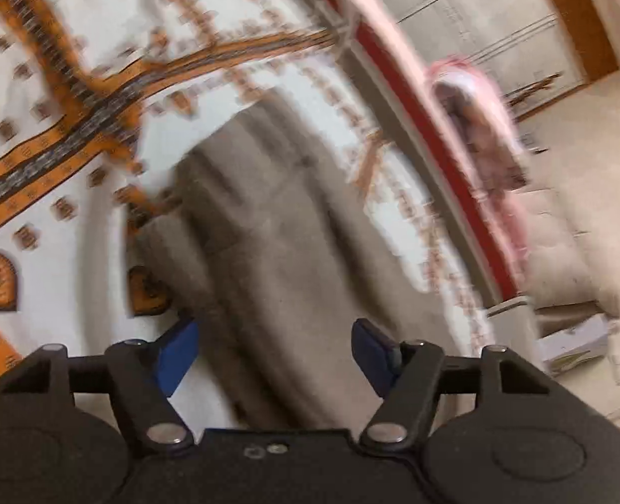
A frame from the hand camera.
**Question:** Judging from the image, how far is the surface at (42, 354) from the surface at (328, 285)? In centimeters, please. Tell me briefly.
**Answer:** Around 17.0cm, point to point.

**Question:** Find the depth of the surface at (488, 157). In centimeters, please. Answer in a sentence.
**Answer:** That's 134.1cm.

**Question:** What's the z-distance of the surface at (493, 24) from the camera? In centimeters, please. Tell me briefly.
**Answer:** Maybe 293.4cm.

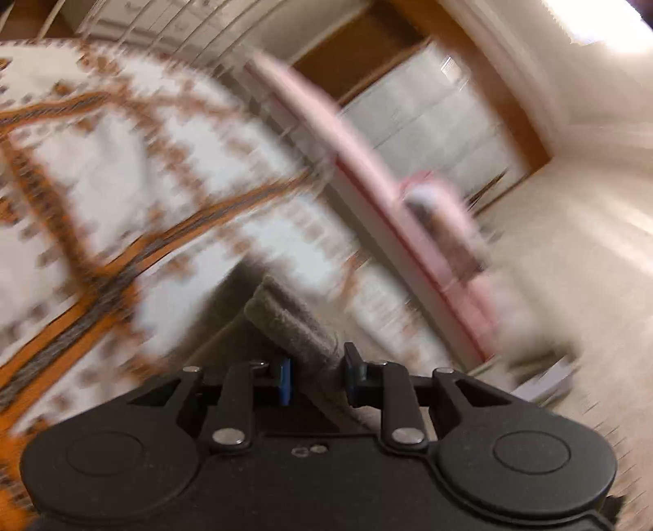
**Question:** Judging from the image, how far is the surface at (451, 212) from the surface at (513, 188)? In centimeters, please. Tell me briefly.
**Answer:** Around 298.8cm, point to point.

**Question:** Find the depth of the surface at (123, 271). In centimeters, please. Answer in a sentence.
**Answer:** That's 16.7cm.

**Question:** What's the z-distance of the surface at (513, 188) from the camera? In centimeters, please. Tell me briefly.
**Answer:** Maybe 341.6cm.

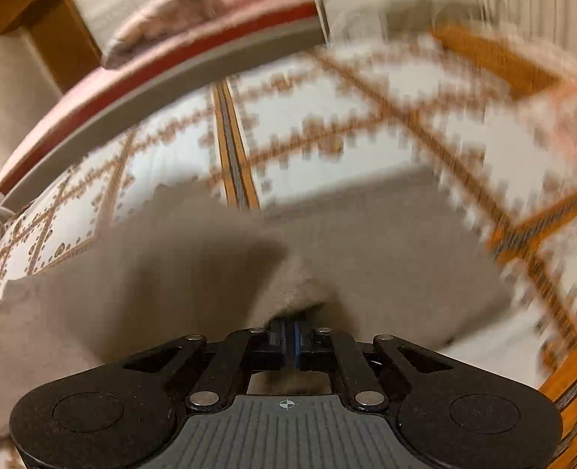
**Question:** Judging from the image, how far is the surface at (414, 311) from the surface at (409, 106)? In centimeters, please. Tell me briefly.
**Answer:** Around 28.5cm, point to point.

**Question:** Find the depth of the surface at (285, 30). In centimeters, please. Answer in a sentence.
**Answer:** That's 88.5cm.

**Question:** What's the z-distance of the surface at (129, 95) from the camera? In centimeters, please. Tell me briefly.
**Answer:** Maybe 89.9cm.

